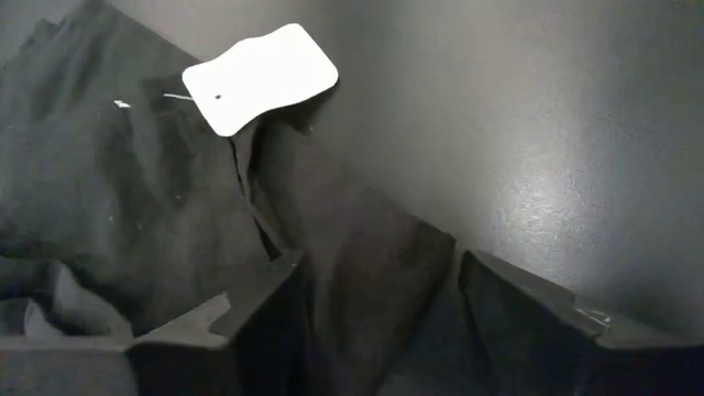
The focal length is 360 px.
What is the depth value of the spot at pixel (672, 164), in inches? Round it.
The spot at pixel (672, 164) is at a depth of 4 in.
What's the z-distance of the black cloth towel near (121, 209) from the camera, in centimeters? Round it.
From the viewpoint of this photo, the black cloth towel near (121, 209) is 12 cm away.
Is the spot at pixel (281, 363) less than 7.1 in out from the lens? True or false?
true
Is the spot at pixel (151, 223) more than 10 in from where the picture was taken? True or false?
false
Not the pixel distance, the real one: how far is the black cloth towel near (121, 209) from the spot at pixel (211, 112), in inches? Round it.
The actual distance between the black cloth towel near (121, 209) and the spot at pixel (211, 112) is close to 2 in.
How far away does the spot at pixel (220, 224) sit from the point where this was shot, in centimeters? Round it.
Seen from the camera, the spot at pixel (220, 224) lies at a depth of 12 cm.
